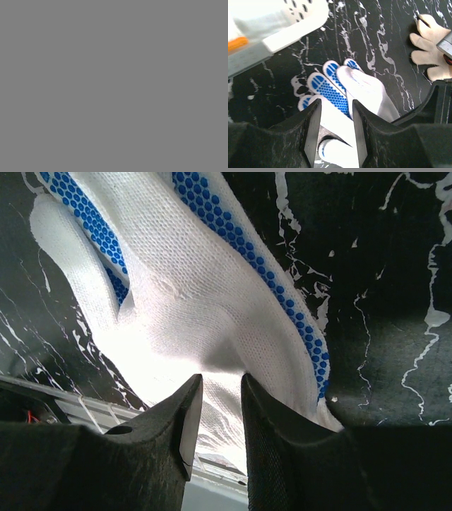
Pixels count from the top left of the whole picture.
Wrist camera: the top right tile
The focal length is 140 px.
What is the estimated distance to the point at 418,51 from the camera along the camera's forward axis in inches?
11.49

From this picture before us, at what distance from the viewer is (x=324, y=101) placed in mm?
194

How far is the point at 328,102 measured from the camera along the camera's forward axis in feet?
0.644

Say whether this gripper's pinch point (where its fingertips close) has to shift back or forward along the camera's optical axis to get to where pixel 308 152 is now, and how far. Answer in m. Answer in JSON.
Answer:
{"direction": "back", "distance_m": 0.065}

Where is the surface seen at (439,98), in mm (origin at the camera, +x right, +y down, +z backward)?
(110, 15, -146)

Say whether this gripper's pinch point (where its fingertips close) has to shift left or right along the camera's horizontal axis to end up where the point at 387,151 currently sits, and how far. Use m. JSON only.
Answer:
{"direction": "right", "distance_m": 0.020}

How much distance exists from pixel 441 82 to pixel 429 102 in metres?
0.026

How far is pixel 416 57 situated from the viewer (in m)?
0.287

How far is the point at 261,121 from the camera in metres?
0.168

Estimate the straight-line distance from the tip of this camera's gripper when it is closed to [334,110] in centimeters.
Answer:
5.0

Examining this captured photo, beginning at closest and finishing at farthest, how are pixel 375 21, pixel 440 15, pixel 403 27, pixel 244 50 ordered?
pixel 244 50 → pixel 375 21 → pixel 403 27 → pixel 440 15

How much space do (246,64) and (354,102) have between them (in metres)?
0.092

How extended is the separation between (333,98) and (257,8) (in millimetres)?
153

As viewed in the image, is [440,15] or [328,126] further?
[440,15]

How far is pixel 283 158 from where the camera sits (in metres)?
0.054

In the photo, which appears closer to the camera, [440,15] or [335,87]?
[335,87]

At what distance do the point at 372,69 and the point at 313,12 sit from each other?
14.9cm

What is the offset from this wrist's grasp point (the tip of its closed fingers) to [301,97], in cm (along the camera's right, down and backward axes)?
(-4.9, -0.2, -4.0)

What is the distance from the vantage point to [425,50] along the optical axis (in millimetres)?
304

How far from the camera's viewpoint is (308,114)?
0.098 m

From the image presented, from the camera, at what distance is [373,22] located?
9.80 inches

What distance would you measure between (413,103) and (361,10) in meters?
0.212

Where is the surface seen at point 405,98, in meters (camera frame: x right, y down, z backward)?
(0.137, 0.026, -0.276)

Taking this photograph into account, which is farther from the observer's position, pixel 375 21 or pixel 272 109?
pixel 375 21

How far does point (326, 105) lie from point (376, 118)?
4.36 inches

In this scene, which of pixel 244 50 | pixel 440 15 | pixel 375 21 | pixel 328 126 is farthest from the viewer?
pixel 440 15

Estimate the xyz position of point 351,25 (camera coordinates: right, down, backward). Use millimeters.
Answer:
(23, -100, -229)
